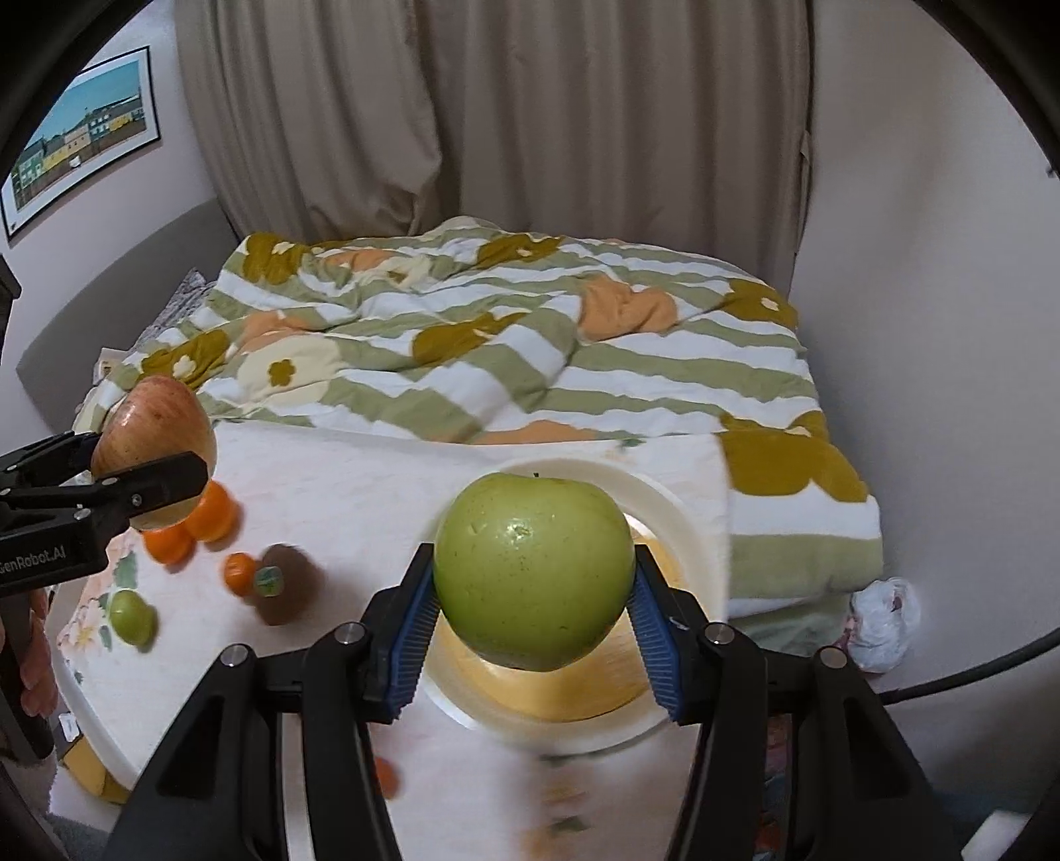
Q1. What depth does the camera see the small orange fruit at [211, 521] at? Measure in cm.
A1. 27.2

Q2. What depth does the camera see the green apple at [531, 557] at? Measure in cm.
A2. 9.0

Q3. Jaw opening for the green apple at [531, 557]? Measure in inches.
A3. 2.0

